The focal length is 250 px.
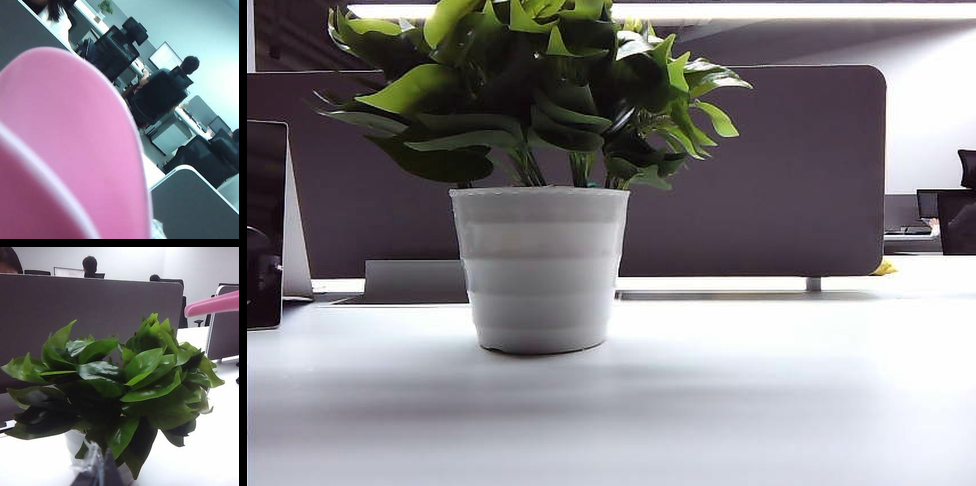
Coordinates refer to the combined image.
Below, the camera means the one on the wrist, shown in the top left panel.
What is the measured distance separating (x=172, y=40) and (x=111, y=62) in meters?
1.544

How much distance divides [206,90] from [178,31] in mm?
1127

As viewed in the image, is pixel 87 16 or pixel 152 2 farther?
pixel 152 2

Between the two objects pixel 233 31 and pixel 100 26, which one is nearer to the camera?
pixel 100 26

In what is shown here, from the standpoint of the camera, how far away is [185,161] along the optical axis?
226.2 centimetres

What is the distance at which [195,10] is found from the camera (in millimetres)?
3998

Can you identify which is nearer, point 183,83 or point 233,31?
point 183,83

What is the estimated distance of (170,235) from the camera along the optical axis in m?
0.726

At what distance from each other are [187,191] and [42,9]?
3.727 feet

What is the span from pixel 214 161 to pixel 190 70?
134.1 centimetres

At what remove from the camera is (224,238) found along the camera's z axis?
2.364ft

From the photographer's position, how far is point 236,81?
4.350 metres

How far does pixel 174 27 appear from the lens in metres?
4.057

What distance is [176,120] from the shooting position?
416.4cm

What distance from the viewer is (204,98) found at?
4.451 m

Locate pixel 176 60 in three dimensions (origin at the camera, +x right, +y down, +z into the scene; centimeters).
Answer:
(87.7, -91.1, 389.6)

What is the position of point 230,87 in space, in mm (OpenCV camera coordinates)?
(1916, -552, 4379)

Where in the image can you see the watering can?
[48, 165]
